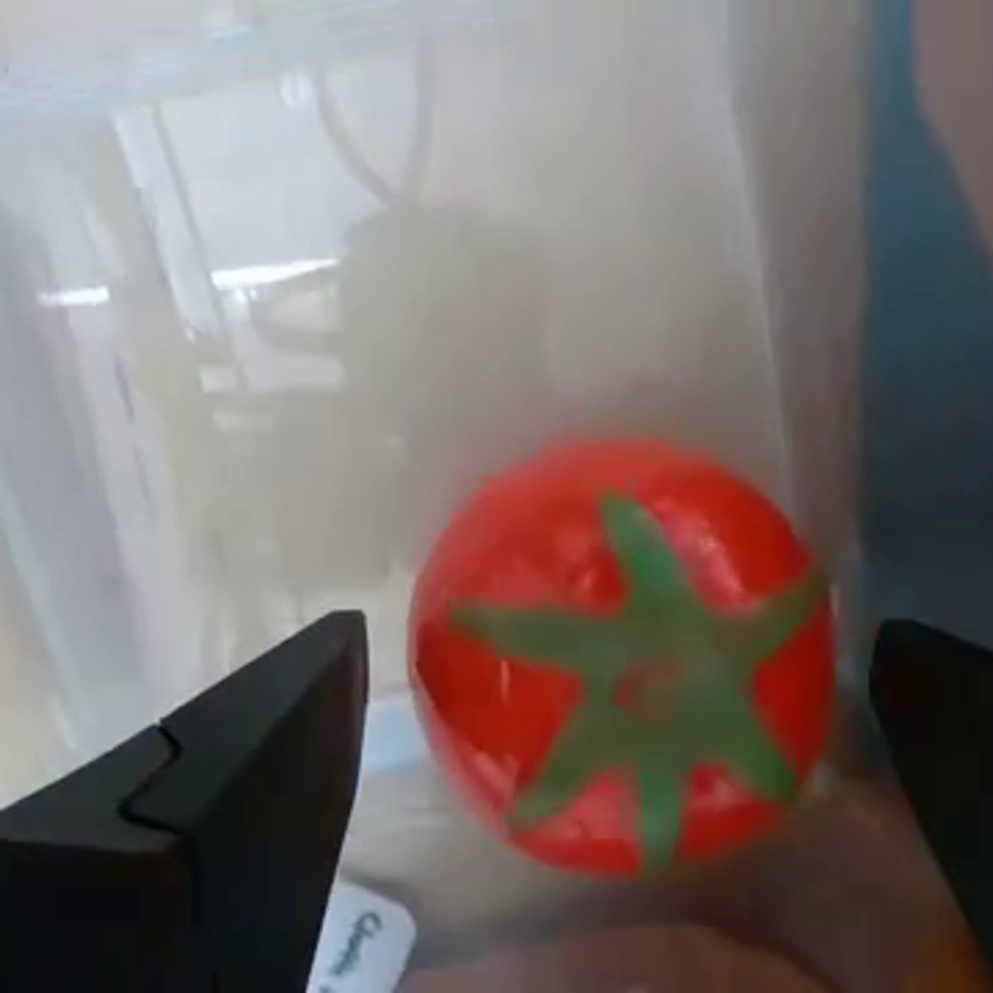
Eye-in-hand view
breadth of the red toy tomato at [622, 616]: 0.051 m
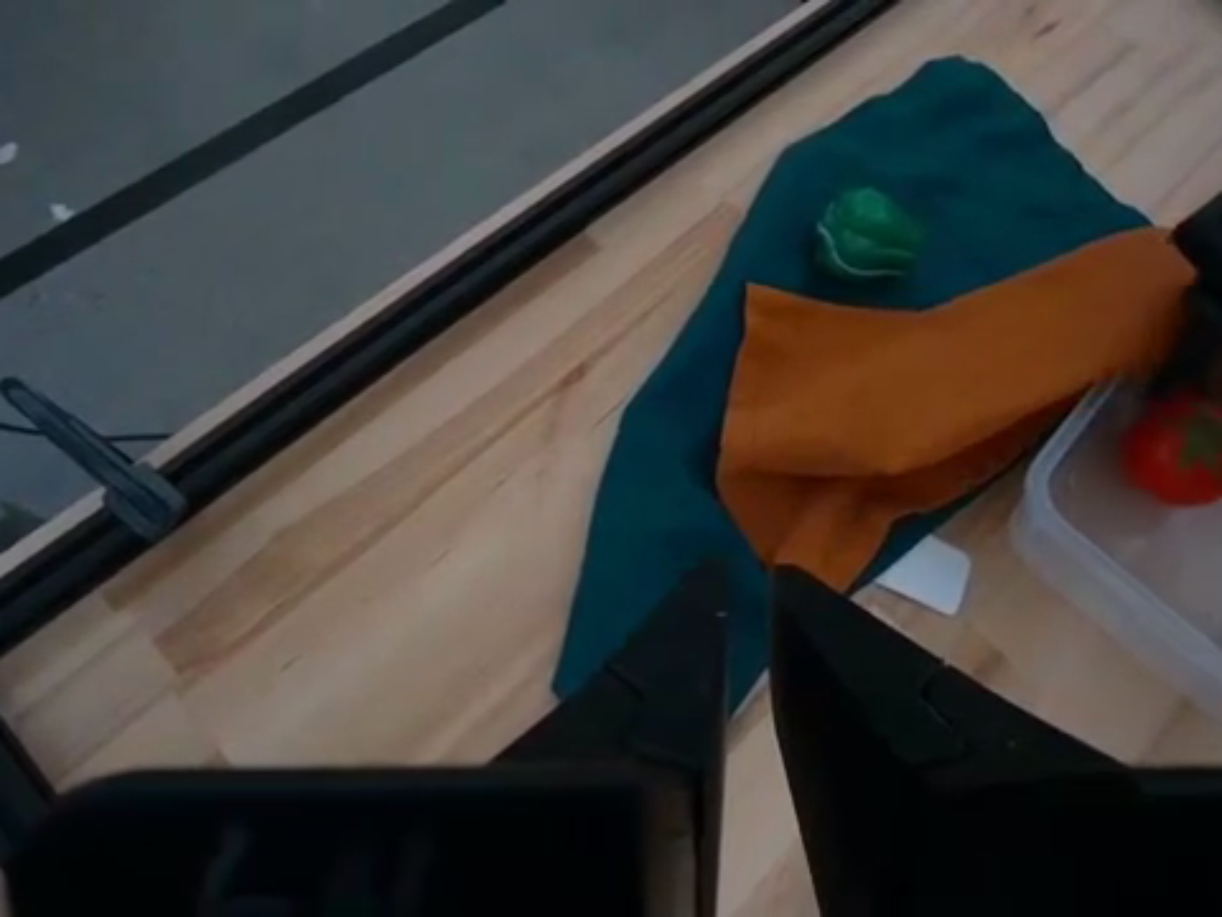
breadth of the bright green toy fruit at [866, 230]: 0.057 m
